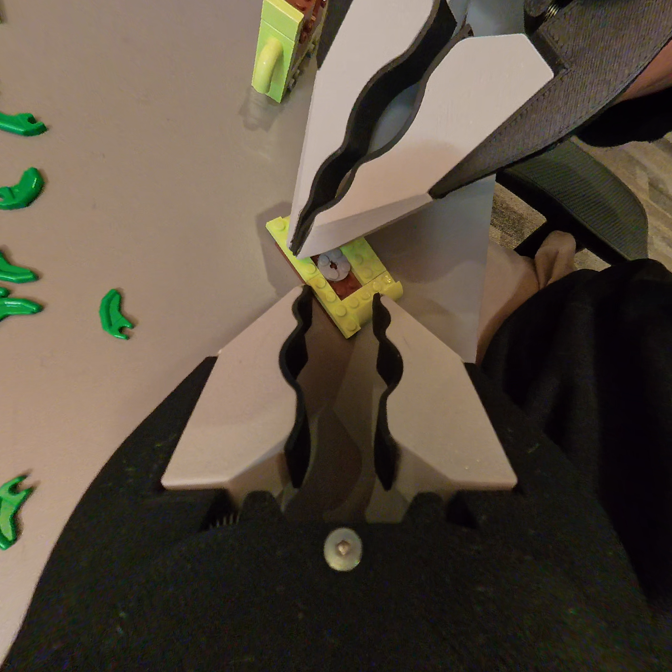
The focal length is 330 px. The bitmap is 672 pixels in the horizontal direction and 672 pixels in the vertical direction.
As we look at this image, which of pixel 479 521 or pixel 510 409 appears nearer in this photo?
pixel 479 521

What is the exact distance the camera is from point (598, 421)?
5.95 inches

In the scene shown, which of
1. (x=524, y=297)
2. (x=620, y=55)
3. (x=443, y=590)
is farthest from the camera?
(x=524, y=297)

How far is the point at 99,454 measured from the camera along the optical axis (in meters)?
0.114

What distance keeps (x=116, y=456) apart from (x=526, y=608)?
0.077 m

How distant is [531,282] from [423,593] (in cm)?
28.3

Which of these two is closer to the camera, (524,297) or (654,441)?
(654,441)

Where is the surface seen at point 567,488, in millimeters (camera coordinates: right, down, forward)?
(45, 29, 62)

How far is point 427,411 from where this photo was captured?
3.08 inches

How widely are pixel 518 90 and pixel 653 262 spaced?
200 mm

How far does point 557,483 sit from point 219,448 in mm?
69

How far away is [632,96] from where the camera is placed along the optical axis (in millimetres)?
118

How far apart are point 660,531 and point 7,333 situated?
0.804ft

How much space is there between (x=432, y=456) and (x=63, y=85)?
0.643 feet

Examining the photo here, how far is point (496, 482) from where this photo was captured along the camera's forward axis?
63 mm

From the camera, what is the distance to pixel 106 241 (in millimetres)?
129

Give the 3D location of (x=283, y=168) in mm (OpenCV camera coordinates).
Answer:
(-26, -86, 165)

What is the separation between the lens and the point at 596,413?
0.153 meters

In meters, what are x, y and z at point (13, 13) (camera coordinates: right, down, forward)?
(-0.131, -0.132, 0.135)

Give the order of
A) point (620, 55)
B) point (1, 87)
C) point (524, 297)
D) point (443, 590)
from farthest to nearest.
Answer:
point (524, 297)
point (1, 87)
point (620, 55)
point (443, 590)

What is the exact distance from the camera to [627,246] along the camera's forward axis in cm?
31.4

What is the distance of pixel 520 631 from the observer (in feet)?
0.139

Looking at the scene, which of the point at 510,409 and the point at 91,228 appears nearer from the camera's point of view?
the point at 510,409
